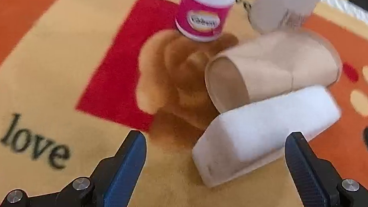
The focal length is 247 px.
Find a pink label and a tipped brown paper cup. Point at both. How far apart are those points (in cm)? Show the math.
Pink label: at (204, 18), depth ≈ 21.6 cm
Tipped brown paper cup: at (270, 66), depth ≈ 16.3 cm
Difference across the image ≈ 6.5 cm
Depth difference = 21.6 - 16.3 = 5.3 cm
Distance = √(difference across the image² + depth difference²) = √(6.5² + 5.3²) = 8.4 cm
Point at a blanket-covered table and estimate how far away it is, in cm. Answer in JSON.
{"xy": [18, 55], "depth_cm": 15.7}
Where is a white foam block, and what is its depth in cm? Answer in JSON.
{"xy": [266, 131], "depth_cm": 12.0}
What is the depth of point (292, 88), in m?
0.157
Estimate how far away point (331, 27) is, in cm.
34.7
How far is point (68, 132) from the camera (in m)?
0.140
